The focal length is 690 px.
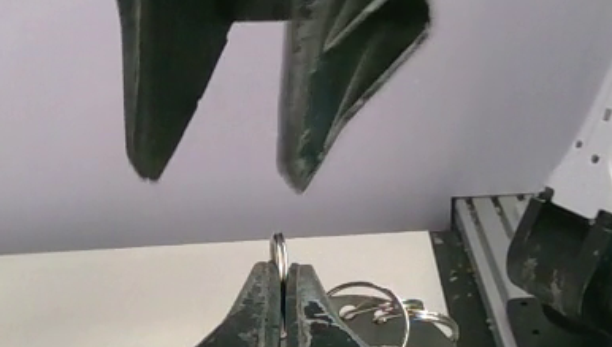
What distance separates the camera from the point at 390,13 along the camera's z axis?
208 mm

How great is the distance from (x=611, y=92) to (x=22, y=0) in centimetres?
58.7

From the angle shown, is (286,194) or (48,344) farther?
(286,194)

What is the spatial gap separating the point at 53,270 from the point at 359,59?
2.084 ft

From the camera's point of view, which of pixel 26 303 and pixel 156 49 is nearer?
pixel 156 49

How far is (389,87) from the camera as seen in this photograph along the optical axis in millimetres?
754

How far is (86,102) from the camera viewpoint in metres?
0.771

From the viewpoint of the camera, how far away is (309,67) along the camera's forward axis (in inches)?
6.80

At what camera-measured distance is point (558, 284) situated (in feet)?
1.455

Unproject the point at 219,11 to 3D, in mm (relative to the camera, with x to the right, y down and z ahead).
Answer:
(-29, -54, 230)

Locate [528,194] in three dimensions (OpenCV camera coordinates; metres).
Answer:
(0.259, 0.025, 0.801)

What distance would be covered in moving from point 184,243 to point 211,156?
12.1 centimetres

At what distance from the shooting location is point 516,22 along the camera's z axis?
2.371 ft

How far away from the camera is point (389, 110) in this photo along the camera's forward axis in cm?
76.5

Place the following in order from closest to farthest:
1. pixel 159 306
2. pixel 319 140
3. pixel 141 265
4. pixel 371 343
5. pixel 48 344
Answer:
1. pixel 319 140
2. pixel 371 343
3. pixel 48 344
4. pixel 159 306
5. pixel 141 265

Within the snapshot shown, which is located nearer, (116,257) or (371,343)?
(371,343)

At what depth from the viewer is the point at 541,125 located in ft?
2.521

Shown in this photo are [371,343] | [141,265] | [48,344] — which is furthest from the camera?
[141,265]

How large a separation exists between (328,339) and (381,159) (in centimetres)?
69.8

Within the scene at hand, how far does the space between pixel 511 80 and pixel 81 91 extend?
0.473 m

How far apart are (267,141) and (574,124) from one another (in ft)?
1.128

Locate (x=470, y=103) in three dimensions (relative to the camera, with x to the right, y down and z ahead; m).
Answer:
(0.180, -0.076, 0.759)

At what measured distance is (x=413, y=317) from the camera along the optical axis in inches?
24.03
